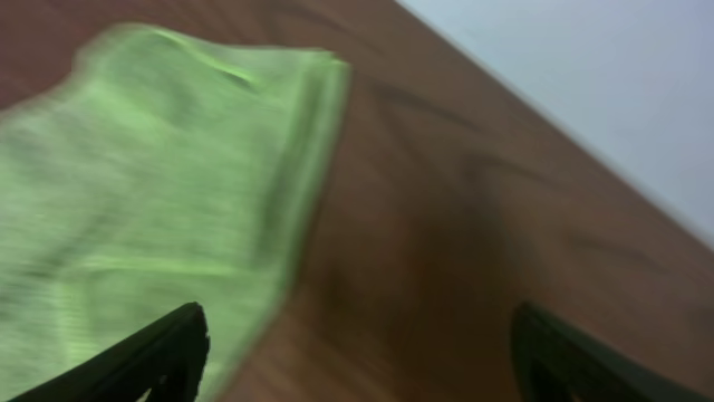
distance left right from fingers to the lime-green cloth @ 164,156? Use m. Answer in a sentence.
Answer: I need to move sideways to line up with the lime-green cloth @ 164,156, and the move is 0.114 m left.
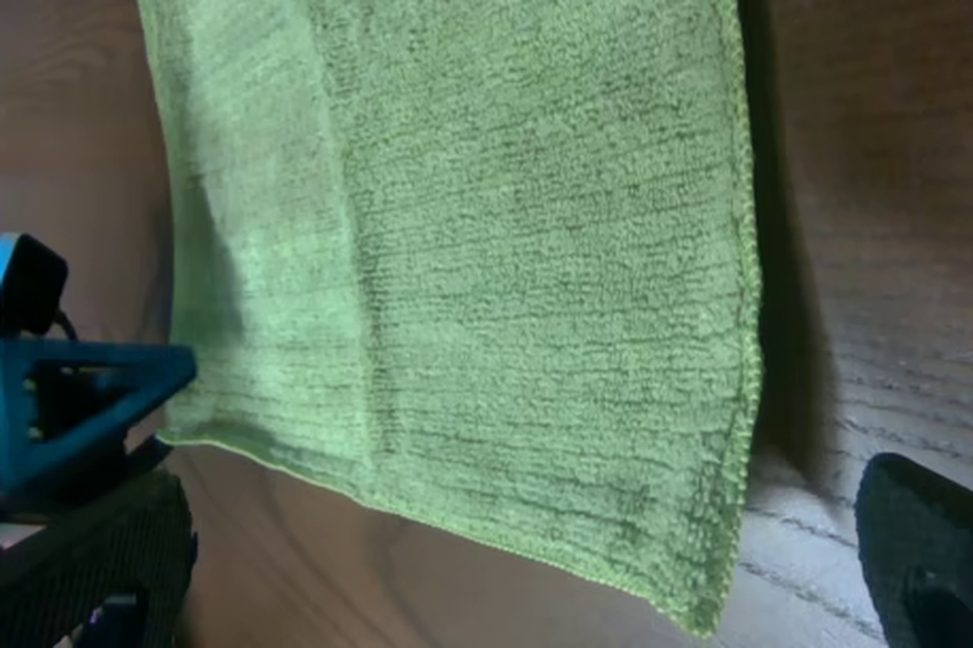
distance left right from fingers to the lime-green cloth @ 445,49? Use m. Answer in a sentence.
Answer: I need to move sideways to line up with the lime-green cloth @ 445,49, and the move is 0.019 m left.
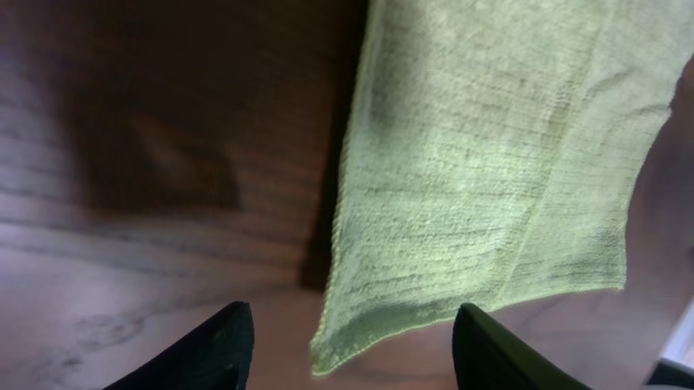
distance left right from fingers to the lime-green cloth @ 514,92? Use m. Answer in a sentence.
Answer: I need to move sideways to line up with the lime-green cloth @ 514,92, and the move is 0.081 m right.
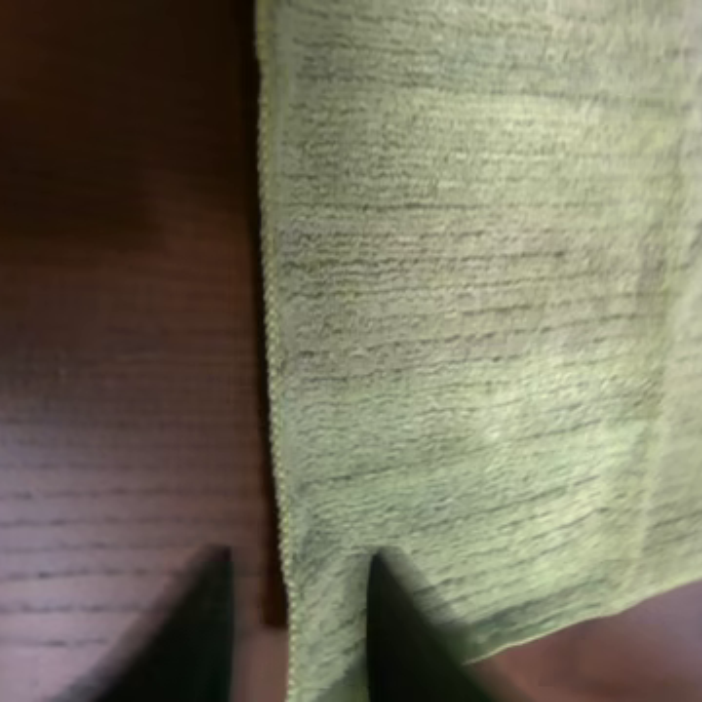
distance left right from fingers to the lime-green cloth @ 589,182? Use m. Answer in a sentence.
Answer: I need to move sideways to line up with the lime-green cloth @ 589,182, and the move is 0.091 m right.
